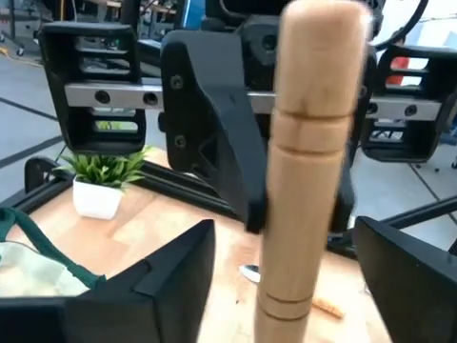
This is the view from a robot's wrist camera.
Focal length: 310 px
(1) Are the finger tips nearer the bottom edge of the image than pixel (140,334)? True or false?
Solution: False
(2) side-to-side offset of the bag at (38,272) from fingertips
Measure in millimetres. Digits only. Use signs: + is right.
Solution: -177
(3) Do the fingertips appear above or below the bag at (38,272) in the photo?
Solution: Above
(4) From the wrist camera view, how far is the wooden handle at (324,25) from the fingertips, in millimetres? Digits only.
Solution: 71
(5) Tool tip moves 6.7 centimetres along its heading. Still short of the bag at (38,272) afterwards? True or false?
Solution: True
